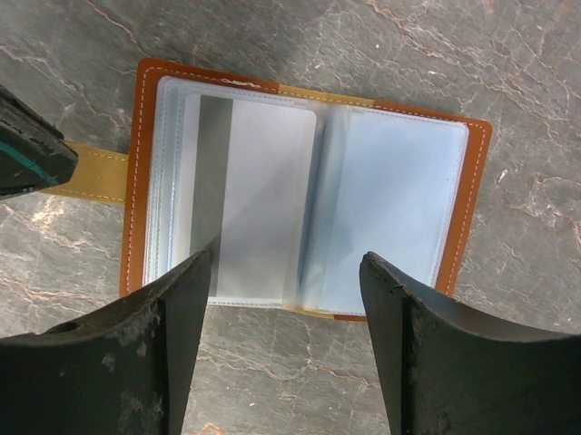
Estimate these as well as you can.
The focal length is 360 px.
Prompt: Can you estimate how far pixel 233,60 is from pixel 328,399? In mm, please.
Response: ~178 millimeters

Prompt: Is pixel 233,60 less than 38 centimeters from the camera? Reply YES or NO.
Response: YES

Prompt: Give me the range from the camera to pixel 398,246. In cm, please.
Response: ~16.7 centimeters

